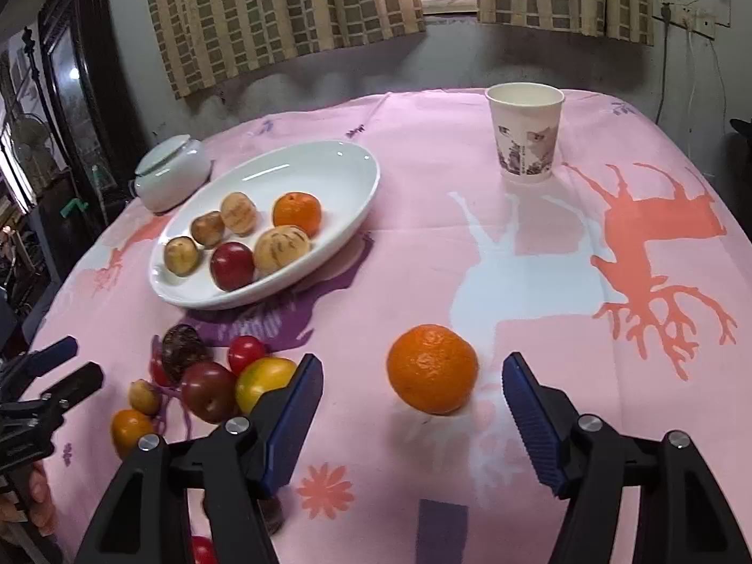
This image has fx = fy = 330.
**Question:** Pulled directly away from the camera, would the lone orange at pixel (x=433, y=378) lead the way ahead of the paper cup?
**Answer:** no

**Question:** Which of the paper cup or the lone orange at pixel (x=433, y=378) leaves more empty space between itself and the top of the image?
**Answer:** the lone orange

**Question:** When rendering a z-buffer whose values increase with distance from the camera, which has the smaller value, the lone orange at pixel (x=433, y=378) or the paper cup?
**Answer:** the lone orange

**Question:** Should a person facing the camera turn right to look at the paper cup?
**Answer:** no

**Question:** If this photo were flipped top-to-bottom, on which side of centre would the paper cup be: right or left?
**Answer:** right

